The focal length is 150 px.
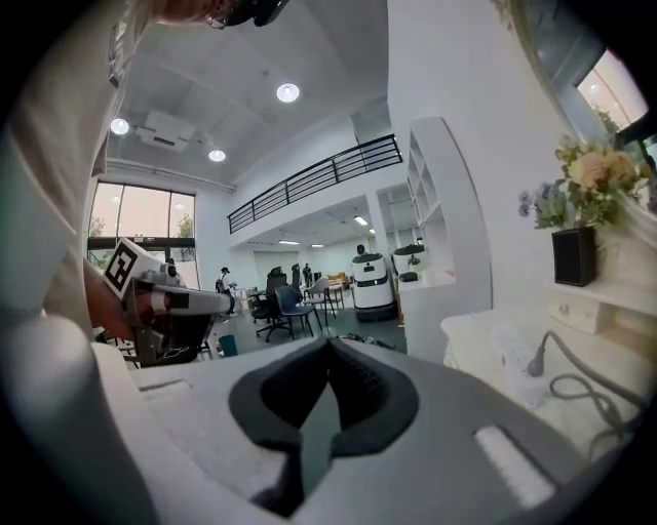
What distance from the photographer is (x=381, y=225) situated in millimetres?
3035

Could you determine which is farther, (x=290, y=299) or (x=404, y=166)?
(x=404, y=166)

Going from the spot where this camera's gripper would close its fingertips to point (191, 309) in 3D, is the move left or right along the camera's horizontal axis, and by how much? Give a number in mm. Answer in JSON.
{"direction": "left", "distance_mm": 160}

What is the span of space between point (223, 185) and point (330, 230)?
4.429 metres

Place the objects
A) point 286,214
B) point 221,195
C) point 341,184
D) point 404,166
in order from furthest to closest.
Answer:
point 221,195 > point 286,214 > point 341,184 > point 404,166

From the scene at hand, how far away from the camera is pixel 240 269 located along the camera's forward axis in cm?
527.3

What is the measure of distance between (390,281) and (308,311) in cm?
141.9

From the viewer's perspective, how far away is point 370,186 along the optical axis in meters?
3.133

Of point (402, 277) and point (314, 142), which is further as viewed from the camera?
point (314, 142)

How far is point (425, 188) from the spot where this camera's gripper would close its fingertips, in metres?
1.406

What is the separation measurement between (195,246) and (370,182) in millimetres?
5525

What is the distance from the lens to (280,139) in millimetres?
3962

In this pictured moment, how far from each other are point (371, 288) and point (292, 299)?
51.94 inches

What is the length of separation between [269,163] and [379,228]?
4.083m

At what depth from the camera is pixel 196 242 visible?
4132 mm

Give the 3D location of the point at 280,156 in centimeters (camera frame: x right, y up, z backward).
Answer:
(-151.7, 325.3, -417.9)

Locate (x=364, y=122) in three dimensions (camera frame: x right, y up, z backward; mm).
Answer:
(981, 3819, -3378)

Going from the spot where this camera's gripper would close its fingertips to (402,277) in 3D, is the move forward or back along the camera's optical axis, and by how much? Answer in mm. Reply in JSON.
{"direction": "forward", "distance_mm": 1177}

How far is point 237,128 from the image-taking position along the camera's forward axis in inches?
125.25

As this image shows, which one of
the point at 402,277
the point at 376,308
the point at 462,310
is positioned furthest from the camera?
the point at 376,308

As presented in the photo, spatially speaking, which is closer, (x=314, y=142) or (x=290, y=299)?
(x=290, y=299)

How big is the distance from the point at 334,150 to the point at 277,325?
422.4cm

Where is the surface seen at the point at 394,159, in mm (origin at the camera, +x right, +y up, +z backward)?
(1486, 2304, -3004)

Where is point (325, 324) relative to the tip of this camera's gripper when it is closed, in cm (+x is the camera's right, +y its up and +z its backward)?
(-5.4, -106.5, -246.5)

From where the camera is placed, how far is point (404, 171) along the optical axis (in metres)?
2.831

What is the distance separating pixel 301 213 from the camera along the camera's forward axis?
3834 mm

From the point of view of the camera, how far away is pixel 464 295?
0.773 meters
